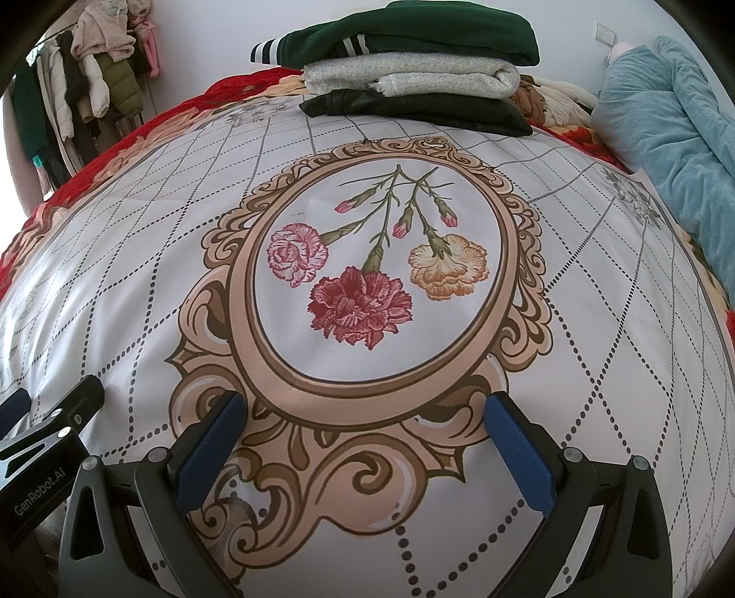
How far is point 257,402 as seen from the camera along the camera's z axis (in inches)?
4.75

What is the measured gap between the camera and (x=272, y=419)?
0.12 m
